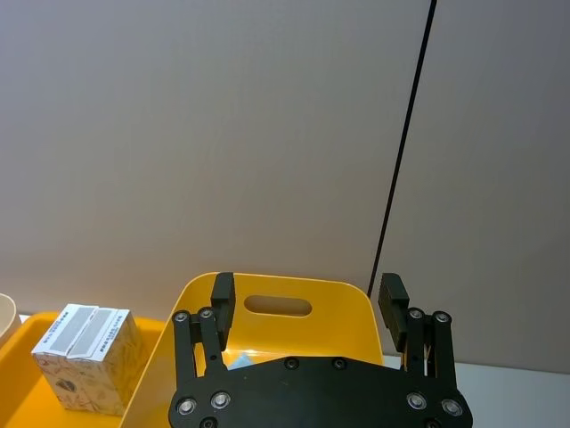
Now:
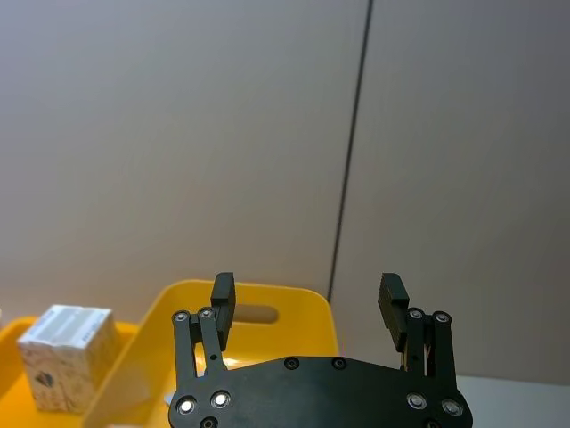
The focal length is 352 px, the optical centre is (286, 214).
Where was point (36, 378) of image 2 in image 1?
[58, 384]
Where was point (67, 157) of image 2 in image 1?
[61, 139]
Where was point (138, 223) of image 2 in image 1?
[151, 212]
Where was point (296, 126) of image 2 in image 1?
[336, 96]
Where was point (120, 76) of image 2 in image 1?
[110, 37]
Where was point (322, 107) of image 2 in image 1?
[372, 70]
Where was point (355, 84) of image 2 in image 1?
[419, 37]
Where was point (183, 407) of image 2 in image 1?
on the gripper
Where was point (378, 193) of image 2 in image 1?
[437, 177]
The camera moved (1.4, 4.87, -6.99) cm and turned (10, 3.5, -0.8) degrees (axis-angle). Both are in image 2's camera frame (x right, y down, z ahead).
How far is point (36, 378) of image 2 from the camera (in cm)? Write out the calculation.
Same point in image 1: (58, 384)
Lens distortion: small
Corrected for the turn = (58, 384) rotated by (-10, -3.5, 0.8) degrees = (-6, 474)
Parallax in y = 474 - 378 = 96 px
Pixels from centre = 474 - 214 = 260 px
Depth = (focal length × move down - pixels from centre × move ahead) / parallax = (352 × 4.87 - 260 × (-6.99)) / 96 = (1714.24 - (-1817.4)) / 96 = 3531.64 / 96 = 36.8 cm
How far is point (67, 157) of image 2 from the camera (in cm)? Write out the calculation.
Same point in image 1: (61, 139)
Lens distortion: small
Corrected for the turn = (61, 139) rotated by (-10, -3.5, 0.8) degrees = (36, 196)
Parallax in y = 196 - 157 = 39 px
Pixels from centre = 196 - 214 = -18 px
Depth = (focal length × move down - pixels from centre × move ahead) / parallax = (352 × 4.87 - (-18) × (-6.99)) / 39 = (1714.24 - 125.82) / 39 = 1588.42 / 39 = 40.7 cm
